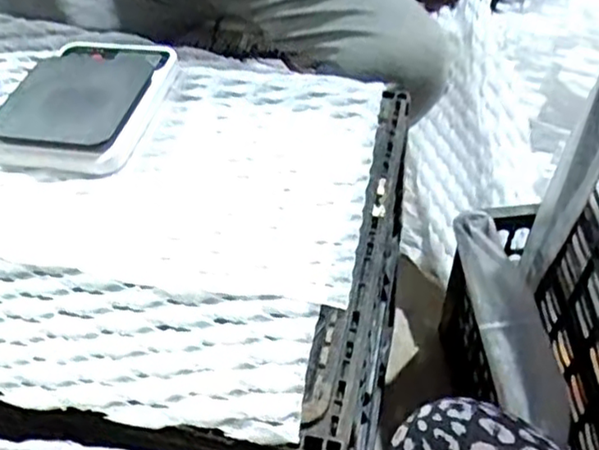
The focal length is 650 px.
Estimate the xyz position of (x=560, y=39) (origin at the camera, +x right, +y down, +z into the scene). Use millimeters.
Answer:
(401, -284, 1005)

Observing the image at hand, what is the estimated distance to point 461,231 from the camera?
0.77 m

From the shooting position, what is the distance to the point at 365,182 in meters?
0.61

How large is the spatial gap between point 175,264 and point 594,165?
1.330 feet

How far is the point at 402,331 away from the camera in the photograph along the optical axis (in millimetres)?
1040

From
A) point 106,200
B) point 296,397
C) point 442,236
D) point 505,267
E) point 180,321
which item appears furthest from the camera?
point 442,236

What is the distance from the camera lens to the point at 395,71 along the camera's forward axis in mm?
869

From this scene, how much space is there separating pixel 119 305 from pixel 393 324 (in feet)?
1.89

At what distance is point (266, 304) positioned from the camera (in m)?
0.53

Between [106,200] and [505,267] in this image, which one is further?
[505,267]

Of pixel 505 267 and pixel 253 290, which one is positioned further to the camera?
pixel 505 267

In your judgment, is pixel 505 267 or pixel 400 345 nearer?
pixel 505 267

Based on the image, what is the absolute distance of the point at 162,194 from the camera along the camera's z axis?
621 mm

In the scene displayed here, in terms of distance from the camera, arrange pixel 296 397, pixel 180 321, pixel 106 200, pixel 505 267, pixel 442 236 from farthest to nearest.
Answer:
pixel 442 236
pixel 505 267
pixel 106 200
pixel 180 321
pixel 296 397

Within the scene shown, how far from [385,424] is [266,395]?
1.642ft

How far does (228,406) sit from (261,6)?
0.66 meters

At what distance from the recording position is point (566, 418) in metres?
0.80

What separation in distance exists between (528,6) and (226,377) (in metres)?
0.95

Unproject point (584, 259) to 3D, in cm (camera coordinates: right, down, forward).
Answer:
(30.8, 3.7, 71.3)

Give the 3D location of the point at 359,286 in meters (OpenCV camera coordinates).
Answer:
(0.050, 0.051, 0.545)

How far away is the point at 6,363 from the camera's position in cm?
52.0

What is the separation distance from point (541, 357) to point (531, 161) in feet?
1.02

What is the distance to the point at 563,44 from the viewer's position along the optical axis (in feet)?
3.26
